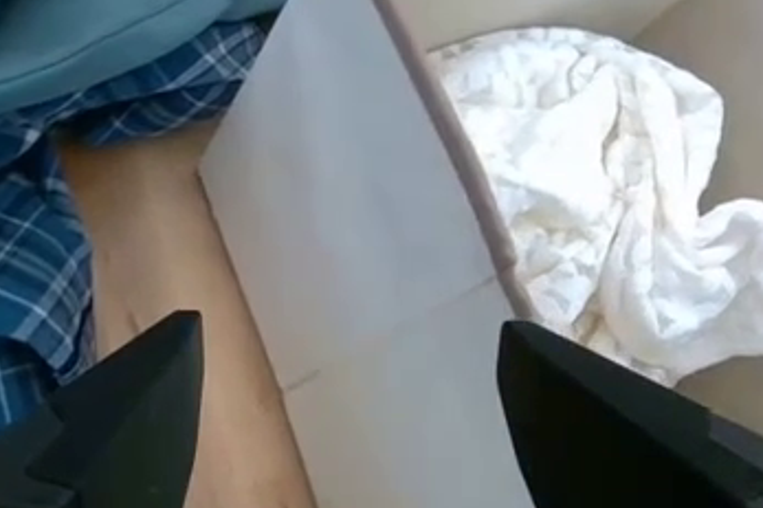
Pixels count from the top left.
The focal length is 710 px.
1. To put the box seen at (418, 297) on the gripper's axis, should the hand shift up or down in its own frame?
down
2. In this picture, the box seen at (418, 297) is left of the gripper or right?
right
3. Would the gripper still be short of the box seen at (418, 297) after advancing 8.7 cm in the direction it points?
yes
